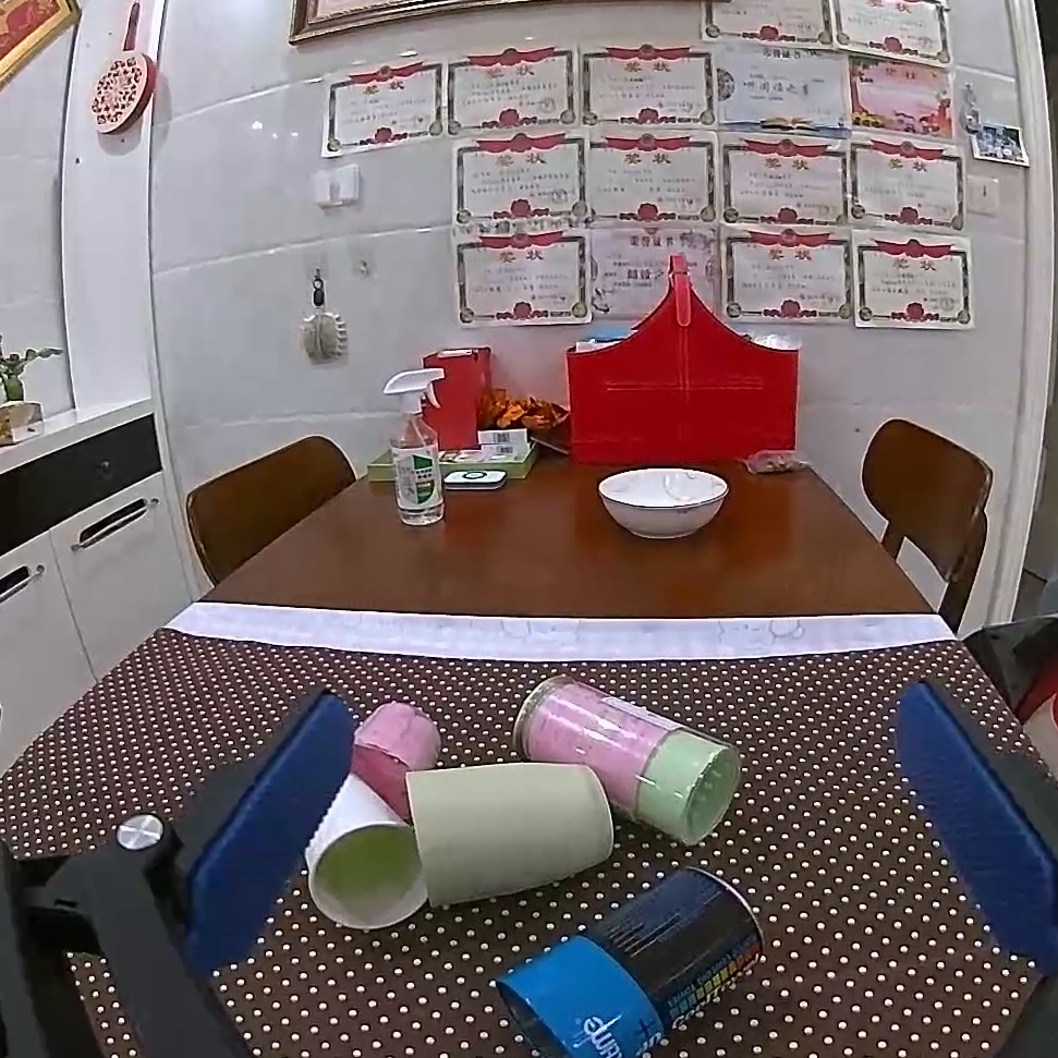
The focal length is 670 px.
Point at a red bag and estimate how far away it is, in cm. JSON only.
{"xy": [684, 399], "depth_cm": 118.0}
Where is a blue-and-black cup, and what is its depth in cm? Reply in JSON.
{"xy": [633, 976], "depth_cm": 22.5}
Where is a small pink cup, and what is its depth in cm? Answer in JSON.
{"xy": [396, 742], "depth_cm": 37.8}
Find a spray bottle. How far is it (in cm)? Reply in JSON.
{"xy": [417, 459], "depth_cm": 90.7}
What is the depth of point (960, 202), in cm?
122.4
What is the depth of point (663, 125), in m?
1.211
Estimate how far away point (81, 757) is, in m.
0.387
